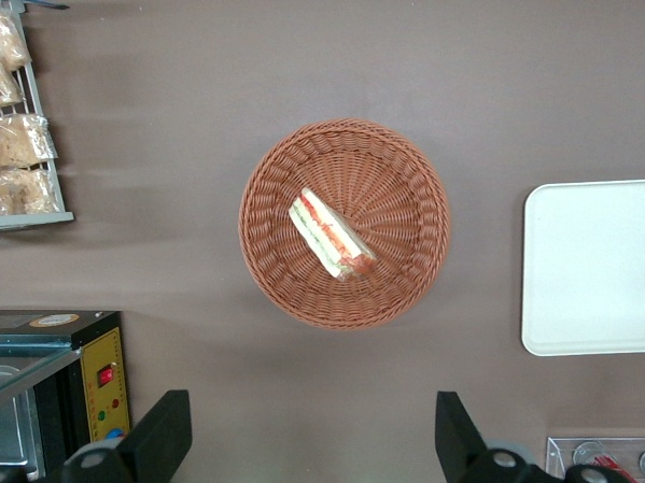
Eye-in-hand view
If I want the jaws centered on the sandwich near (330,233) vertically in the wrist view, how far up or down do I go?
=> 2.8 centimetres up
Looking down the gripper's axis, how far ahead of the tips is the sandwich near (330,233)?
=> About 38.3 centimetres
